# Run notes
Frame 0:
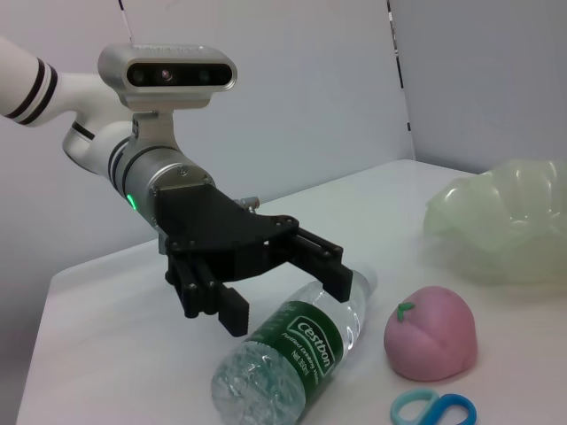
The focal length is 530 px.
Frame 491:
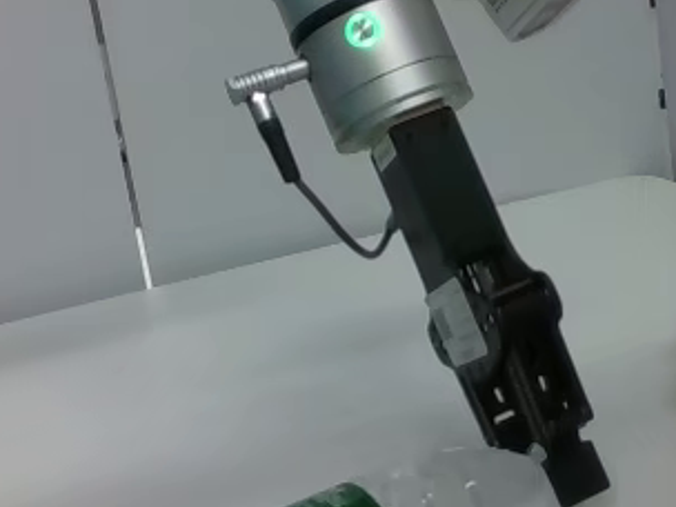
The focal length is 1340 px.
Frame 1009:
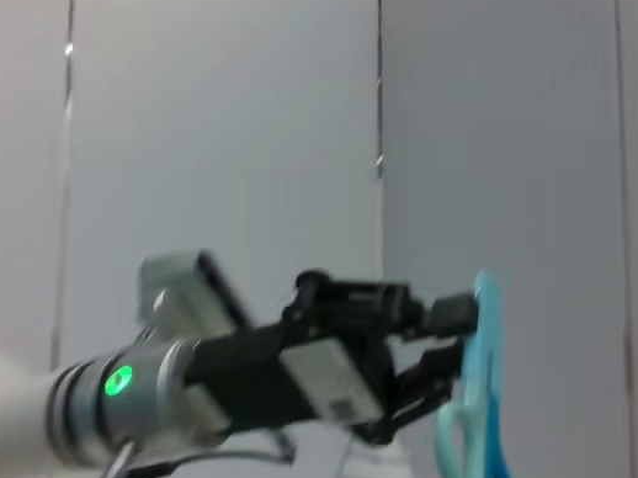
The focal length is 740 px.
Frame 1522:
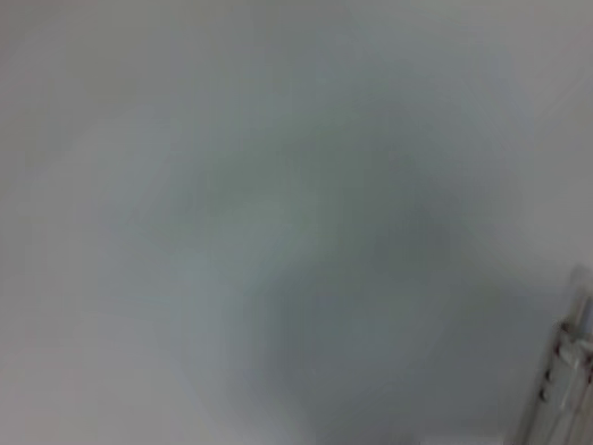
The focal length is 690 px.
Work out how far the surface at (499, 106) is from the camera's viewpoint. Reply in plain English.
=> The surface at (499, 106) sits about 7.0 inches away.
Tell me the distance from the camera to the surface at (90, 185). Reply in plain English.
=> Approximately 7.4 inches.
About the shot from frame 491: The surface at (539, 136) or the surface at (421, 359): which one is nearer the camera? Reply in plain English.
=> Going with the surface at (421, 359).
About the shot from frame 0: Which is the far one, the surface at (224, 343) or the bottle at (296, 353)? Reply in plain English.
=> The surface at (224, 343) is farther.
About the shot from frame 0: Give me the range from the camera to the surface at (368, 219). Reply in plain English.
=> Its depth is about 27.5 inches.
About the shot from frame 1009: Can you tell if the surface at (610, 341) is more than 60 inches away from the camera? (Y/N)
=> N.
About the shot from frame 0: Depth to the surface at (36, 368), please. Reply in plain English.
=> I'd say 20.5 inches.
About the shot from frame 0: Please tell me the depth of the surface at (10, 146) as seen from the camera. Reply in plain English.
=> The surface at (10, 146) sits about 30.3 inches away.
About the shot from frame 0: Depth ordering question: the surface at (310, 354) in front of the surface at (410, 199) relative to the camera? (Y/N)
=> Y.
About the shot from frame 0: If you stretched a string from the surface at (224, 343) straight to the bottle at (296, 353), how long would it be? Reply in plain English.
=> 6.0 inches or so.
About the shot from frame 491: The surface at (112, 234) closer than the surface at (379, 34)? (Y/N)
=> N.
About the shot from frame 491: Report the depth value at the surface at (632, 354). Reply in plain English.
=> 27.0 inches.
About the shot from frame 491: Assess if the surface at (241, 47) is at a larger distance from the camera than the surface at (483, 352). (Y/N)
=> Y.
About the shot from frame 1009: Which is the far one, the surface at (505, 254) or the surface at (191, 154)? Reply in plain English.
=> The more distant is the surface at (191, 154).
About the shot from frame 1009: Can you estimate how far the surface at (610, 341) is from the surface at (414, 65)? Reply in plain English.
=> My estimate is 17.5 inches.
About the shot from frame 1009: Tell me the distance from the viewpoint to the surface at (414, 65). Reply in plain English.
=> Roughly 36.9 inches from the viewpoint.
